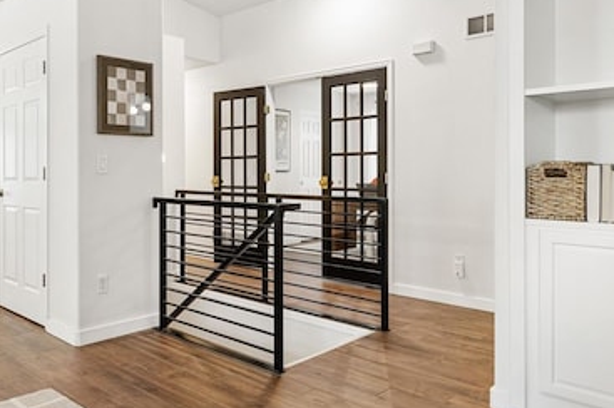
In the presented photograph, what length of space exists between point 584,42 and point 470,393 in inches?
71.2

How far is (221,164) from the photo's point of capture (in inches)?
265

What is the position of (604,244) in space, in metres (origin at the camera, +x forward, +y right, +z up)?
(2.30, 1.21, -0.16)

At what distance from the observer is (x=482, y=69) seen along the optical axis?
436 cm

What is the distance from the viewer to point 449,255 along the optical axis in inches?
184

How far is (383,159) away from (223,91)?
250cm

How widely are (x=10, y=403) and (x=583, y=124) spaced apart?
3040mm

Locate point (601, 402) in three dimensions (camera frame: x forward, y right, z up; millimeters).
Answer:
(2353, 1194, -797)

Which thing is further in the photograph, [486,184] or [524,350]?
[486,184]

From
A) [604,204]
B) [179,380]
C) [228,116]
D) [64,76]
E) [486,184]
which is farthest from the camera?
[228,116]

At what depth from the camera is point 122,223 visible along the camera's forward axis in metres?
3.66

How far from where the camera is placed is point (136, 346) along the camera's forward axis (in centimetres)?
346

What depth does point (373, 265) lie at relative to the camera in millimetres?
5205

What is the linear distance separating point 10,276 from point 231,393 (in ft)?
8.19

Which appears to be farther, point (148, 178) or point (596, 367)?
point (148, 178)

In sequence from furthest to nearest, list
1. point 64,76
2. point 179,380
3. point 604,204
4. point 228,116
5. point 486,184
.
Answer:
point 228,116 > point 486,184 > point 64,76 > point 179,380 > point 604,204

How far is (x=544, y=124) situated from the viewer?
8.58 ft

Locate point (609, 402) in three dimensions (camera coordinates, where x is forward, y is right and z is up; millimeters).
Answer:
(2332, 1217, -789)

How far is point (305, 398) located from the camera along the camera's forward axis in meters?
2.77

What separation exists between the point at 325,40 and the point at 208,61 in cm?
175

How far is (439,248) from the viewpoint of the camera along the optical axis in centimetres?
473

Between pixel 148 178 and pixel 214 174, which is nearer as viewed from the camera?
pixel 148 178

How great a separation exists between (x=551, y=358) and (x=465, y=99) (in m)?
2.53
